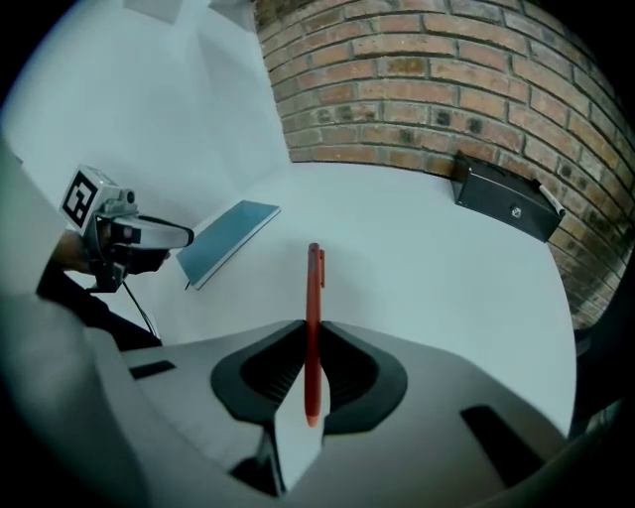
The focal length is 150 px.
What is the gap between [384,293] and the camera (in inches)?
6.01

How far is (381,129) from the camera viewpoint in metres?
0.315

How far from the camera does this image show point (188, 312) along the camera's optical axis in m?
0.176

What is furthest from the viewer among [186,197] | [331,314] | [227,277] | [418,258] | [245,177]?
[245,177]

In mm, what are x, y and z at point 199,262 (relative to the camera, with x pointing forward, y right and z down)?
(227, -207, 22)

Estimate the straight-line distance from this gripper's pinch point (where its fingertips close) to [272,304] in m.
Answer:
0.077

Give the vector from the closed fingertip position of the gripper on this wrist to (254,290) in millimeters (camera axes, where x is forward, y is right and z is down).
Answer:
(78, -74, 0)

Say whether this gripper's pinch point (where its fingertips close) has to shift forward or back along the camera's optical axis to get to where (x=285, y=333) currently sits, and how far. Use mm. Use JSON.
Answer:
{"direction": "back", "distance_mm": 19}

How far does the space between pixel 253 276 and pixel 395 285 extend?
0.603 ft

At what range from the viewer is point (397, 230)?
0.687 ft

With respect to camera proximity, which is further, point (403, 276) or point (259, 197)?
point (259, 197)

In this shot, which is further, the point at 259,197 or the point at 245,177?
the point at 245,177

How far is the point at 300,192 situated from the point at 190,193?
33.4 centimetres

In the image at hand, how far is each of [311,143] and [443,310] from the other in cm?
56.6

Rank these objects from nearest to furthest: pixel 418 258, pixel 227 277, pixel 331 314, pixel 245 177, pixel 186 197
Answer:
pixel 331 314 < pixel 418 258 < pixel 227 277 < pixel 186 197 < pixel 245 177

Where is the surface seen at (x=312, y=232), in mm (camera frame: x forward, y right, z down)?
(239, -7, -28)

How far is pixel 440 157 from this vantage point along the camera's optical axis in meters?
0.277

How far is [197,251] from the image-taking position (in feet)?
0.824

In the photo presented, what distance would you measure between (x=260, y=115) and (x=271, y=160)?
0.165m

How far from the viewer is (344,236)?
8.67 inches

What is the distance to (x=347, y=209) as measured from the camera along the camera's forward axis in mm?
264

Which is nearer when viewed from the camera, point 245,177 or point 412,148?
point 412,148

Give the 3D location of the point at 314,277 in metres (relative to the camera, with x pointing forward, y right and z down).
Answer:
(0.129, -0.002, 0.024)

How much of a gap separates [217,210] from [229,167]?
0.153 metres

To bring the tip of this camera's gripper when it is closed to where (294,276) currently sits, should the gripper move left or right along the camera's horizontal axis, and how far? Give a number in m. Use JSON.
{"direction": "left", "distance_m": 0.021}

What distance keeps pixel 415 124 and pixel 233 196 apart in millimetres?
567

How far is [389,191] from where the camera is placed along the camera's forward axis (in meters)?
0.284
